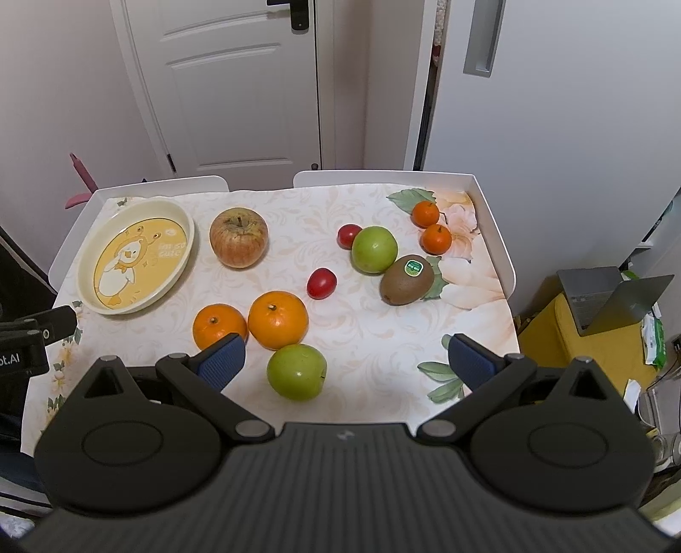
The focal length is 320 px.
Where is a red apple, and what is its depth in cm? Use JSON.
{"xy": [348, 231], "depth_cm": 39.0}
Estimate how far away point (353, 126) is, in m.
1.29
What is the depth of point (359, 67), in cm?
106.9
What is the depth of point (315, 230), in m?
0.42
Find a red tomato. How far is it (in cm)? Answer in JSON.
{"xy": [322, 281], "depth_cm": 34.7}
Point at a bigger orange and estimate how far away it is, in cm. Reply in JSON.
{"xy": [277, 317], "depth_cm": 29.4}
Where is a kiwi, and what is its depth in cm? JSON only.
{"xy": [407, 279], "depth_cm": 33.5}
